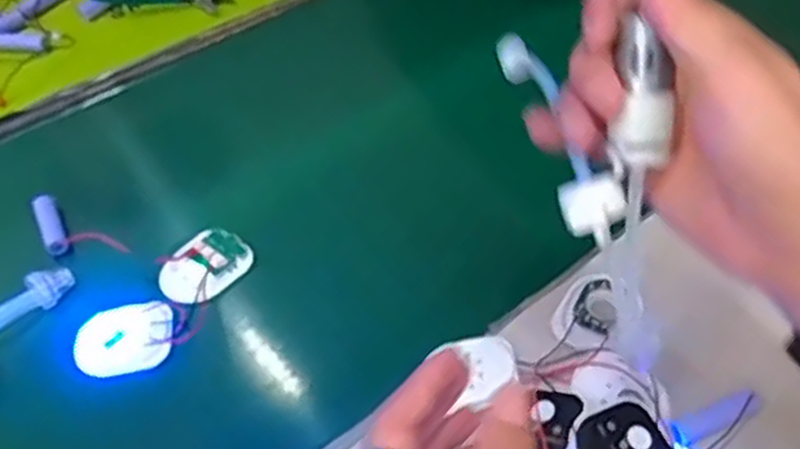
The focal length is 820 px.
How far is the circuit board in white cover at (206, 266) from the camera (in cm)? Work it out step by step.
Endpoints: (166, 298), (240, 238)
True size: about 6.3 cm
Size in pixels = sqrt((240 - 166)^2 + (298 - 238)^2) = 95 px
Distance from the camera = focal length * true size / size in pixels = 820 * 6.3 / 95 = 54.4 cm
